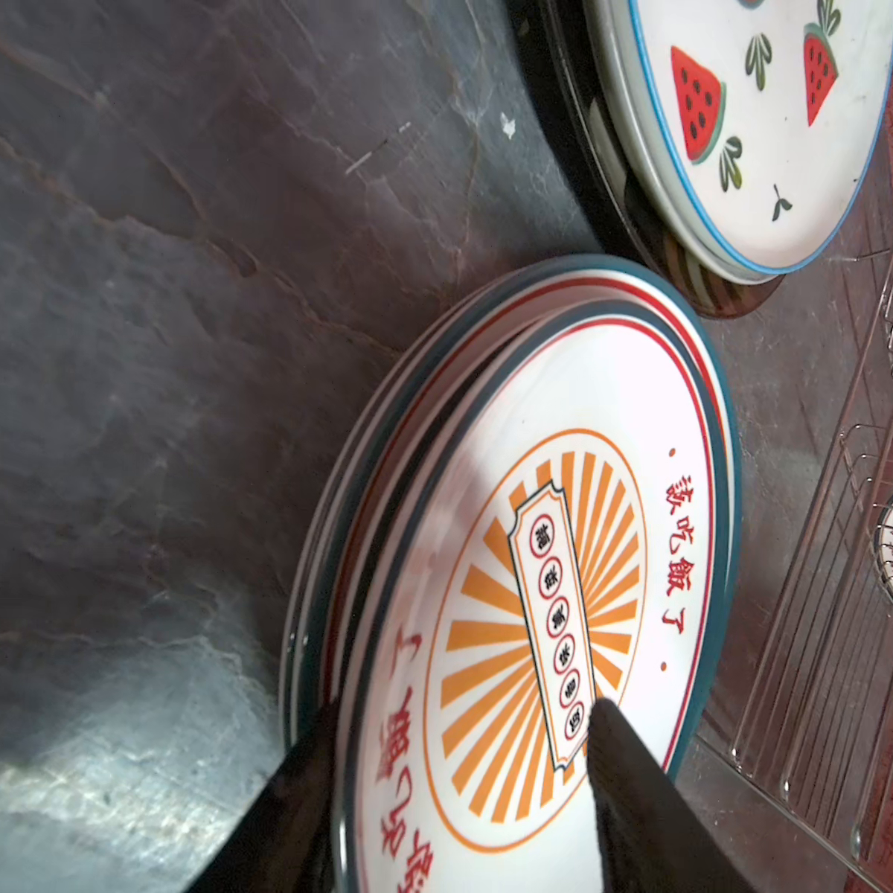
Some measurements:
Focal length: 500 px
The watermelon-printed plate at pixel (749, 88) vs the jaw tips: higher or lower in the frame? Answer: higher
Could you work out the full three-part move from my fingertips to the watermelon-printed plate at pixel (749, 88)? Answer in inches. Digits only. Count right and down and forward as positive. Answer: [4.3, -4.5, 6.6]
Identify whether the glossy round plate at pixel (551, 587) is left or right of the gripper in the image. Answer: right
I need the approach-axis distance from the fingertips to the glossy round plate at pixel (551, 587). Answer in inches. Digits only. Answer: 2.1
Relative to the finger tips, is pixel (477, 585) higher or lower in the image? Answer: higher
